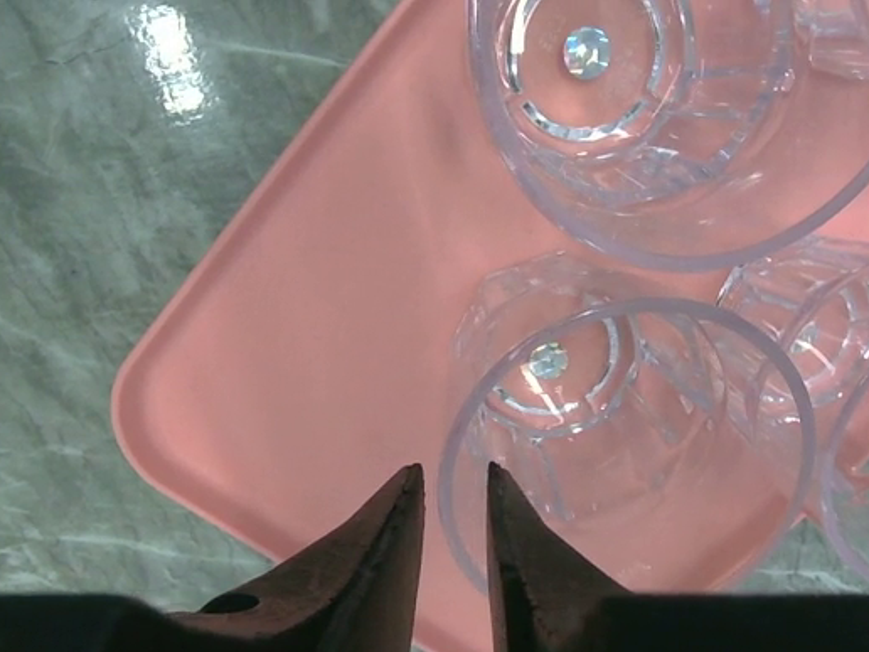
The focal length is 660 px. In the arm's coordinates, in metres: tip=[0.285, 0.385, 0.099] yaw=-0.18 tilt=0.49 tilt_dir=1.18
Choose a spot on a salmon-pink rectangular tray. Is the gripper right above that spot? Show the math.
Salmon-pink rectangular tray: at (288, 378)
Going straight down, the gripper lands at: (436, 361)
Offset right in the image ≈ -0.049 m
Offset up in the image ≈ -0.004 m
Image right, in the arm's axes = (cos(yaw), sin(yaw)) = (cos(-0.18), sin(-0.18)) = (0.984, -0.179)
Image up, in the arm's axes = (-sin(yaw), cos(yaw)) = (0.179, 0.984)
Move = offset right × image right + offset up × image up = -0.049 × (0.984, -0.179) + (-0.004) × (0.179, 0.984) = (-0.049, 0.005) m
Goal = tip + move = (0.285, 0.385) + (-0.049, 0.005) = (0.236, 0.390) m
Distance to move = √((-0.049)² + 0.005²) = 0.049 m
Lined up (within 0.02 m)? 0.049 ≥ 0.02, so no
